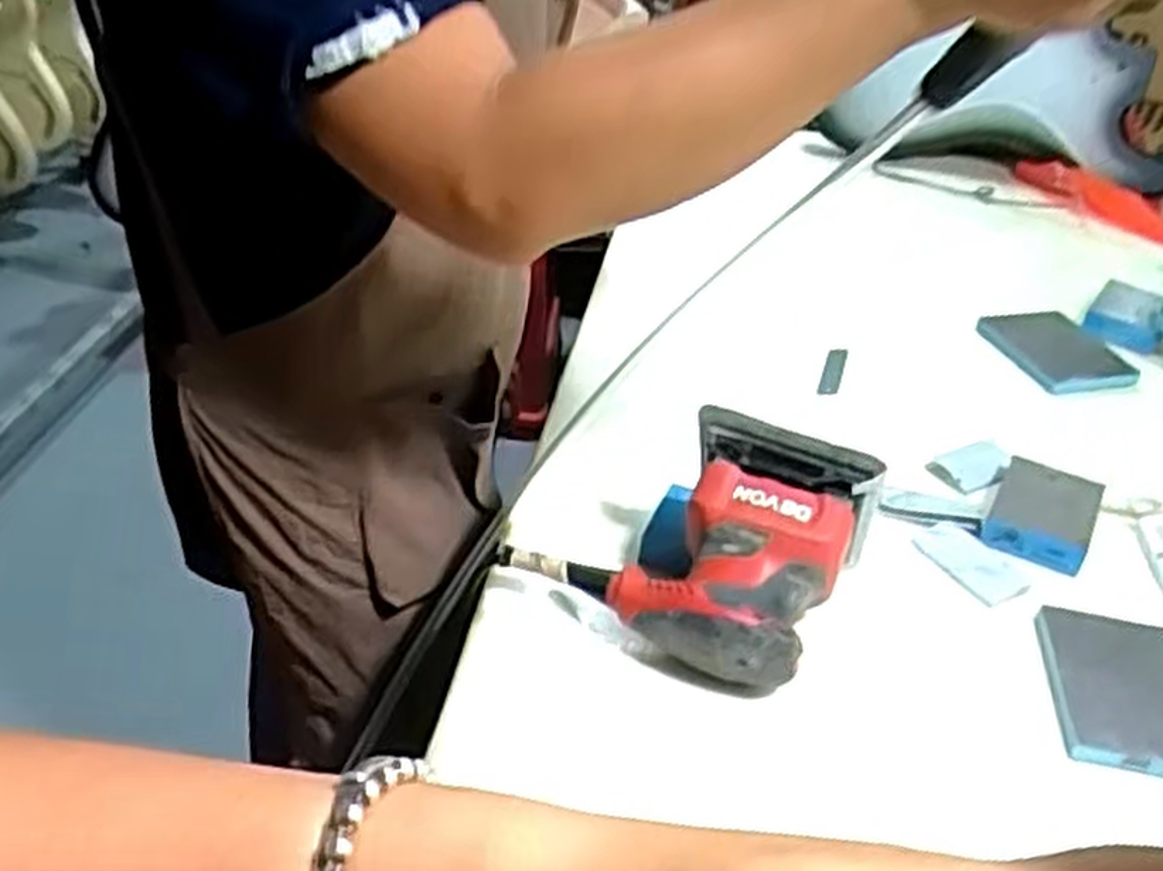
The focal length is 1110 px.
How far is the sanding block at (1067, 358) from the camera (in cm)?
102.6
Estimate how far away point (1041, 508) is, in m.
0.784
